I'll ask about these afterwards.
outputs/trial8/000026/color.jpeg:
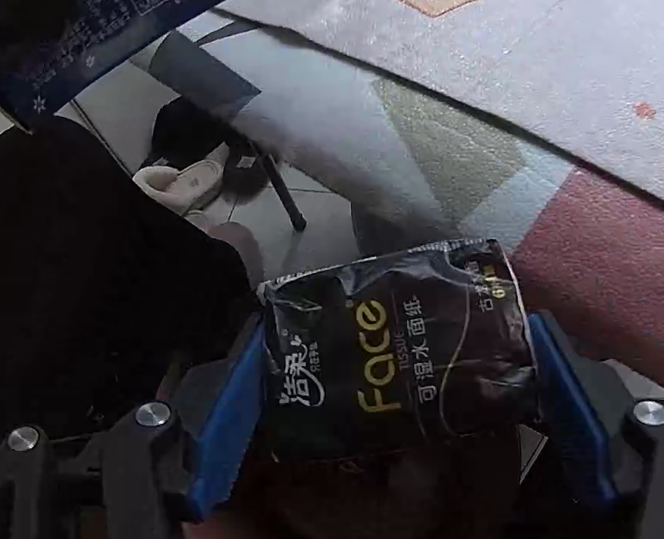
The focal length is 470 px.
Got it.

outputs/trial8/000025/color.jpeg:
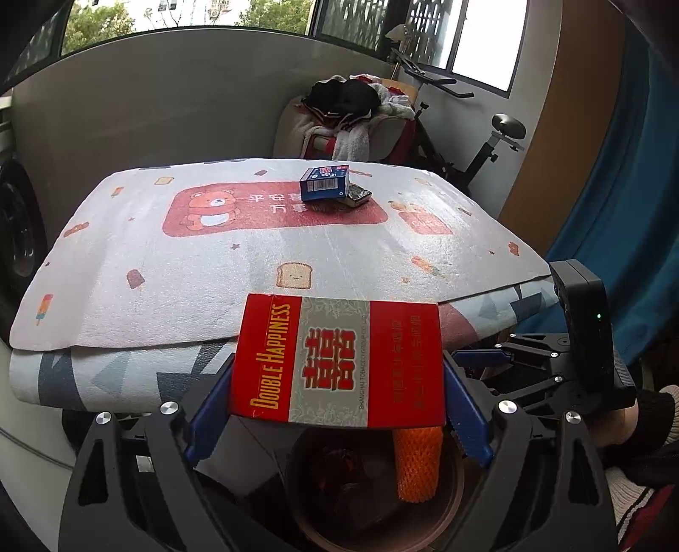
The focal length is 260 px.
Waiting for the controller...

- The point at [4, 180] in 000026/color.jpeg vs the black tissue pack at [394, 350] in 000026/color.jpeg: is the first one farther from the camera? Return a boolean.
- True
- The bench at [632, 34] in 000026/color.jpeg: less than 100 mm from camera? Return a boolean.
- False
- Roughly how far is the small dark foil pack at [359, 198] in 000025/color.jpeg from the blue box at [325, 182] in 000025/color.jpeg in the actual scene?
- Approx. 73 mm
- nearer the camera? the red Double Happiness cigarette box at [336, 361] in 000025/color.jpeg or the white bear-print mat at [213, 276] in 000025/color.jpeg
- The red Double Happiness cigarette box
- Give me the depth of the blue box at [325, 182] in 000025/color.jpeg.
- Approx. 408 mm
